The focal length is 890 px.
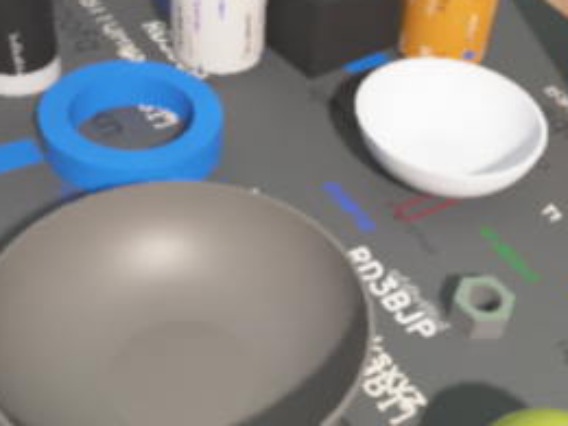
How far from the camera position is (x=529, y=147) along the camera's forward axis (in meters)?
0.576

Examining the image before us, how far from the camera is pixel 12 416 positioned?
403mm

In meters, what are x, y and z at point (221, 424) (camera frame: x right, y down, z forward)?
(-0.030, 0.104, 0.438)

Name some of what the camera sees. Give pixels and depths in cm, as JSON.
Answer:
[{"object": "nut", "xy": [486, 298], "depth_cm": 50.5}, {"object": "bowl", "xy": [448, 127], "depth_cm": 62.1}]

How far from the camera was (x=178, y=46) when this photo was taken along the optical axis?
2.121 feet

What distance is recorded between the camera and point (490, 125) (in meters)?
0.612

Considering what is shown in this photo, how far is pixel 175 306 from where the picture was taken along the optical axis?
0.489 metres

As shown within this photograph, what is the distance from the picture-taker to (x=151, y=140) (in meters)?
0.595

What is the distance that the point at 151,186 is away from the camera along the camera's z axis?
0.484 metres

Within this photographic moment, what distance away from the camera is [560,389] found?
18.41 inches
